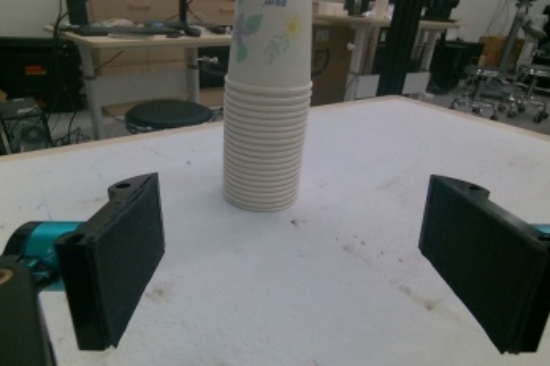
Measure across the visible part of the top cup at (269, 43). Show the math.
True span ≈ 5.8 cm
Endpoints: (232, 43), (309, 43)
Span in pixels = 309 - 232 = 77 px
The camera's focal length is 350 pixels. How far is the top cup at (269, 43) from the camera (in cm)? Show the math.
Depth = focal length * true span / span in pixels = 350 * 5.8 / 77 = 26.4 cm
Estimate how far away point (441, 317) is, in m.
0.213
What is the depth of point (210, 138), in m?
0.454
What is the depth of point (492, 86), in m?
3.429
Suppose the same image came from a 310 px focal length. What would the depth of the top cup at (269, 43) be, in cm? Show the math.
Depth = focal length * true span / span in pixels = 310 * 5.8 / 77 = 23.4 cm
